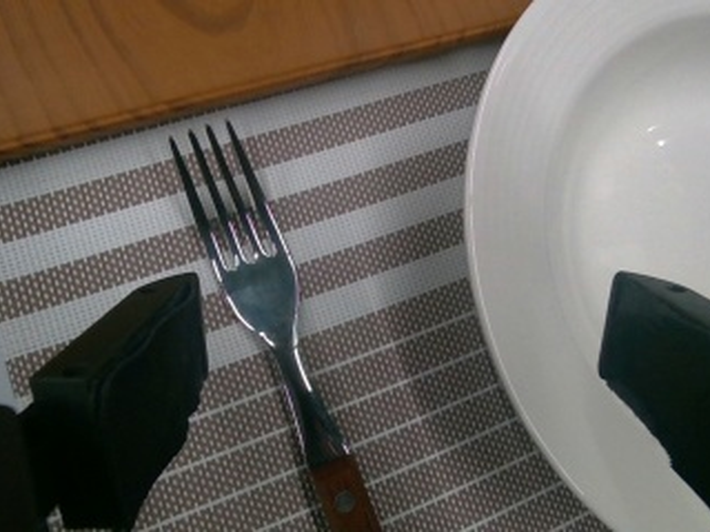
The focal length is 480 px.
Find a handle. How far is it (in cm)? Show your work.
Position in the image: (338, 484)
Opposite edges: (322, 507), (365, 490)
Span in the image = √((365 − 322)² + (507 − 490)²) = 46 px
Physical span ≈ 1.4 cm
Distance from the camera = focal length × physical span ÷ span in the image = 480 × 1.4 ÷ 46 = 14.6 cm
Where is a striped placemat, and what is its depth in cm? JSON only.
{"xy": [80, 229], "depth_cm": 14.6}
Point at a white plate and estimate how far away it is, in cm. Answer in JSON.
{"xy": [648, 165], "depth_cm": 17.4}
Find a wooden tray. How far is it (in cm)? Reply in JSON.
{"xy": [25, 76], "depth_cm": 14.6}
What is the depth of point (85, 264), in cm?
14.5
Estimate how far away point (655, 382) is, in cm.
8.1
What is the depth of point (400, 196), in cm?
16.5
